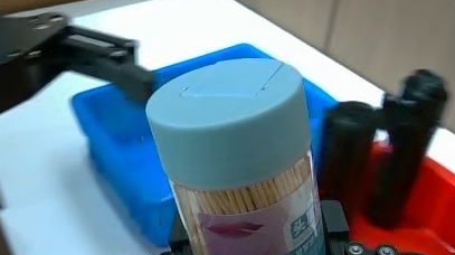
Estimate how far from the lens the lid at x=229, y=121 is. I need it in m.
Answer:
0.110 meters.
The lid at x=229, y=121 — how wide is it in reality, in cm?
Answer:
4.3 centimeters.
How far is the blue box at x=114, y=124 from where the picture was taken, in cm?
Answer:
48.2 centimeters.
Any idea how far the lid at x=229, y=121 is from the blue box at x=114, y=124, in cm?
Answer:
40.0 centimeters.
